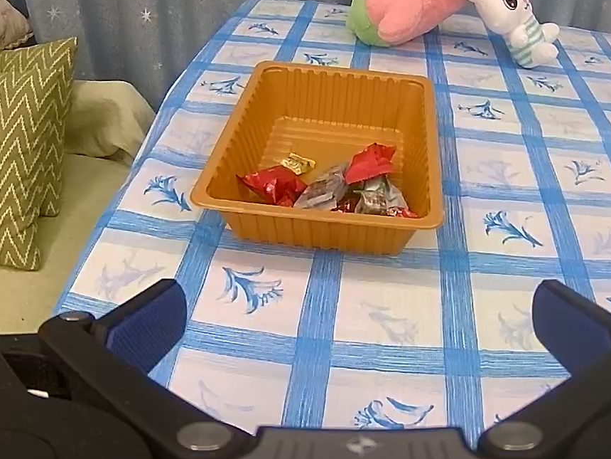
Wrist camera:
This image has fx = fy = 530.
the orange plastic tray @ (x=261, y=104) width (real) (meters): 0.213
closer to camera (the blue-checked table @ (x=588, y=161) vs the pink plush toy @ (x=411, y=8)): blue-checked table
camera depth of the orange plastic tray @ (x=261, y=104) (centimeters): 60.4
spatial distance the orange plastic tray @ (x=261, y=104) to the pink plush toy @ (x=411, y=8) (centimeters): 30.1
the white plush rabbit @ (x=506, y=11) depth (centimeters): 75.6
